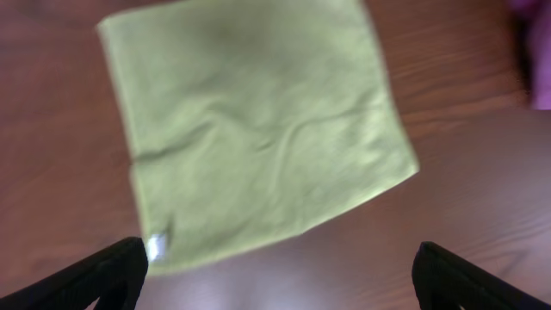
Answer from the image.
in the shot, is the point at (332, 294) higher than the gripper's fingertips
No
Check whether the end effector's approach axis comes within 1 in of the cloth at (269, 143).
No
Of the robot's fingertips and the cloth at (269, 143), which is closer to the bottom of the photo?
The robot's fingertips
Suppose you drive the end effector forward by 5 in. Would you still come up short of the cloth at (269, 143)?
Yes
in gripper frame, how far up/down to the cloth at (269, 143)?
Down 2.1 in
